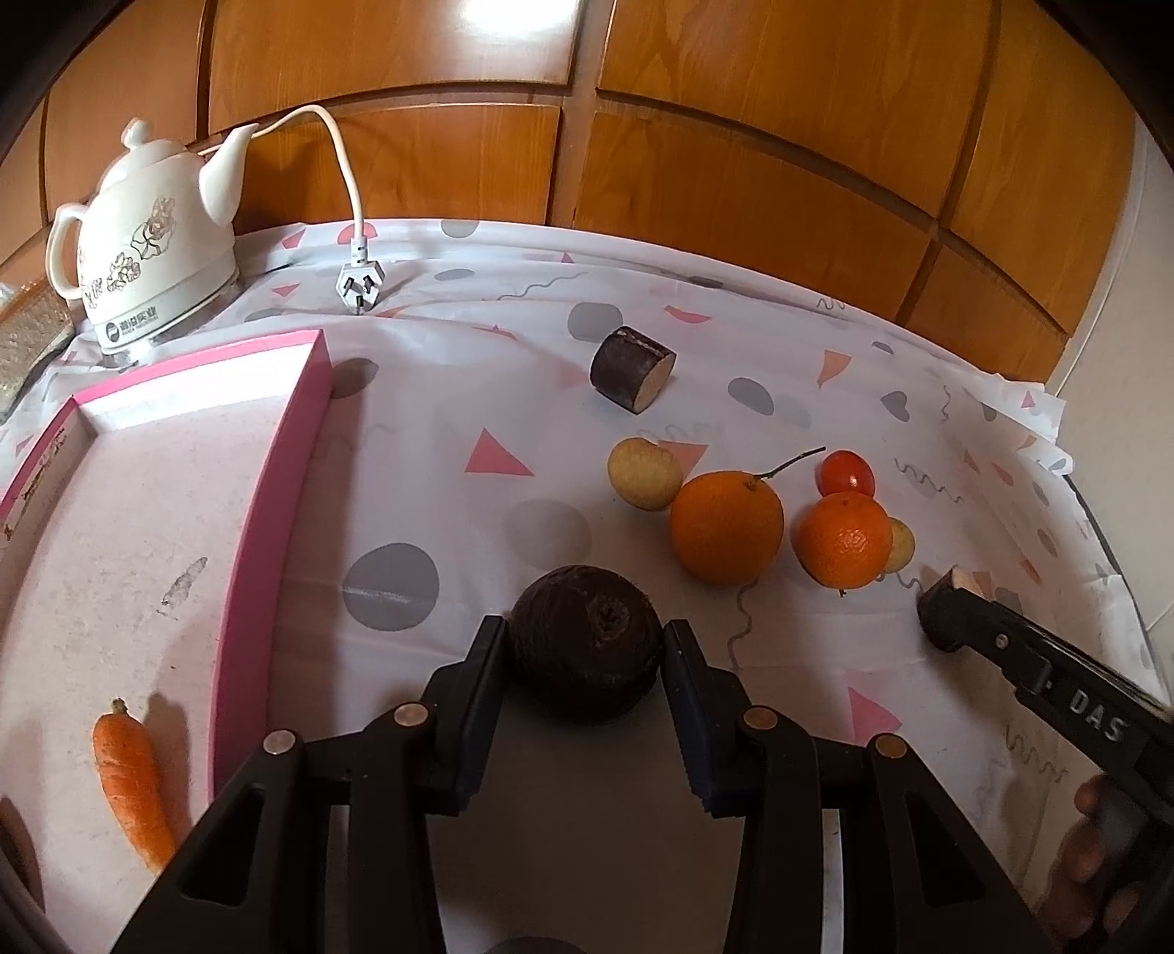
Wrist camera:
<question>If a second camera were placed far out along the first camera's view direction, facing back at it, which object would it see as more distant, the red tomato at pixel (846,474) or the dark brown round fruit at pixel (588,676)?
Options: the red tomato | the dark brown round fruit</question>
<answer>the dark brown round fruit</answer>
<question>Say the red tomato at pixel (846,474) is blown rightward. Does it drift toward the edge or the middle of the image?
Options: the middle | the edge</question>
<answer>the edge</answer>
<question>Drag the red tomato at pixel (846,474) horizontally toward the nearest side edge of the frame. Which of its sides is at the back, left or right?
Options: left | right</question>
<answer>left</answer>
<question>If the items were listed from top to bottom as they appear in the image, would the dark brown round fruit at pixel (588,676) come before the red tomato at pixel (846,474)?
Options: yes | no</question>
<answer>no</answer>
<question>Which of the red tomato at pixel (846,474) or the dark brown round fruit at pixel (588,676) survives longer if the picture is cropped downward from its top?
Options: the red tomato | the dark brown round fruit</question>
<answer>the dark brown round fruit</answer>
<question>Which statement about distance from the camera is true: the dark brown round fruit at pixel (588,676) is nearer or the red tomato at pixel (846,474) is nearer?
Options: the dark brown round fruit is nearer | the red tomato is nearer</question>
<answer>the dark brown round fruit is nearer</answer>
